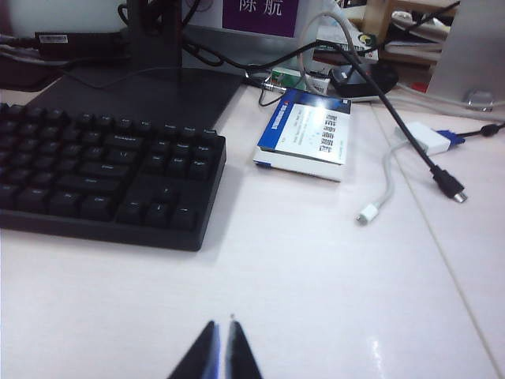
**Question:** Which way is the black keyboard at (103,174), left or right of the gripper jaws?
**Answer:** left

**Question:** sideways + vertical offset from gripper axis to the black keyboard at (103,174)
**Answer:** left: 120 millimetres, down: 53 millimetres

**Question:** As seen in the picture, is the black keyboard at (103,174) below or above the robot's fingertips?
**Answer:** above

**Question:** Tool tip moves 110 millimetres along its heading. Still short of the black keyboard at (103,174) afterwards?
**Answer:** yes

